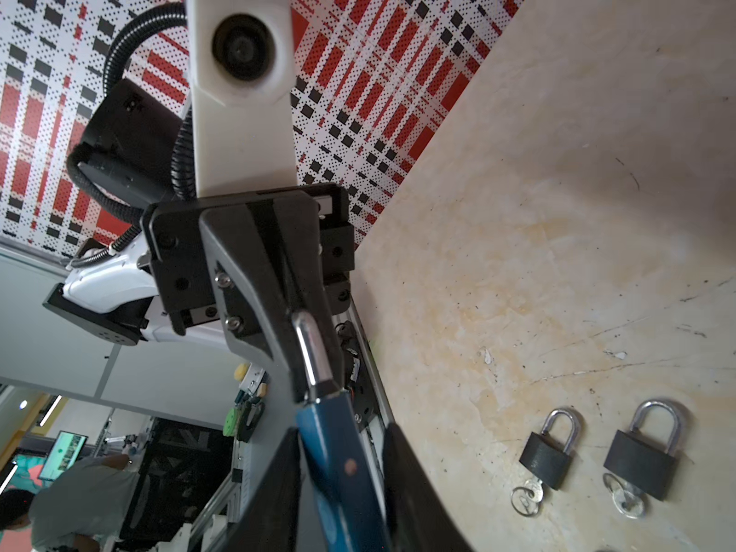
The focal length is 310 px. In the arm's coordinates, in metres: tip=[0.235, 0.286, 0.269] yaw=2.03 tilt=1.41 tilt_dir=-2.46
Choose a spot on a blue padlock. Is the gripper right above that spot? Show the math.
Blue padlock: pixel (330, 458)
Where the gripper would land: (654, 538)
Error right in the picture ≈ 0.012 m, after correcting for the viewing angle (in raw pixels, the point is left of the landing spot)
Error up in the picture ≈ -0.008 m, after correcting for the viewing angle (in raw pixels, the point is above the landing spot)
Picture right, in the arm's axes = (cos(yaw), sin(yaw)) = (cos(2.03), sin(2.03)) = (-0.443, 0.896)
Picture up, in the arm's axes = (-sin(yaw), cos(yaw)) = (-0.896, -0.443)
Move = error right * picture right + error up * picture up = 0.012 * (-0.443, 0.896) + (-0.008) * (-0.896, -0.443) = (0.002, 0.014) m
New position = tip + move = (0.235, 0.286) + (0.002, 0.014) = (0.237, 0.300) m
Distance to move = sqrt(0.002^2 + 0.014^2) = 0.014 m
Lined up (within 0.02 m)? 0.014 < 0.02, so yes
